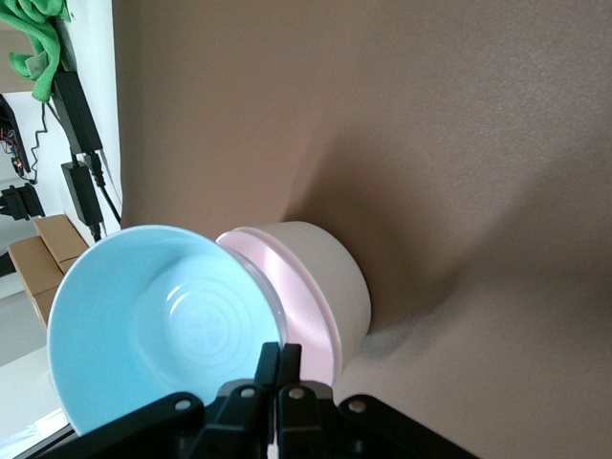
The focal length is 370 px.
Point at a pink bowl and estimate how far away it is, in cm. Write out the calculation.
Location: (298, 316)
Edges: (270, 225), (351, 356)
Span in pixels = √((351 - 270)² + (356 - 225)²) = 154 px
Physical span ≈ 9.2 cm
Depth = focal length × physical span / span in pixels = 370 × 9.2 / 154 = 22.1 cm
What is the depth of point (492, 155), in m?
0.161
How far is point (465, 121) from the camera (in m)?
0.165
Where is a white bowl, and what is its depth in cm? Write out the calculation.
Location: (340, 276)
Edges: (269, 225), (352, 355)
Span in pixels = √((352 - 269)² + (355 - 225)²) = 154 px
Physical span ≈ 9.2 cm
Depth = focal length × physical span / span in pixels = 370 × 9.2 / 154 = 22.1 cm
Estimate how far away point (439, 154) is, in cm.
17.9
